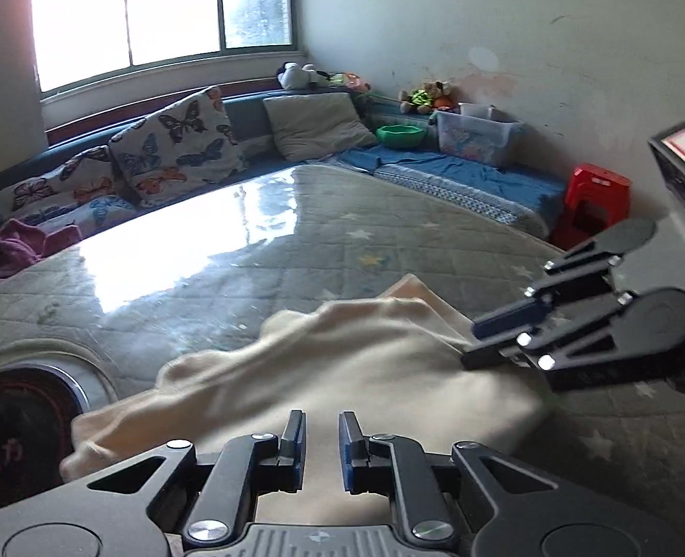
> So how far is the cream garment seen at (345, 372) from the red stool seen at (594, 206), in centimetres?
172.0 cm
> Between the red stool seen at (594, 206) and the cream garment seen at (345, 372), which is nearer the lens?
the cream garment
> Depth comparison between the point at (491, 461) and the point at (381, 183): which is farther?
the point at (381, 183)
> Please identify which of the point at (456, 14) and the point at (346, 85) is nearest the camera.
the point at (456, 14)
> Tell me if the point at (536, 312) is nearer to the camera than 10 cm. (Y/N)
N
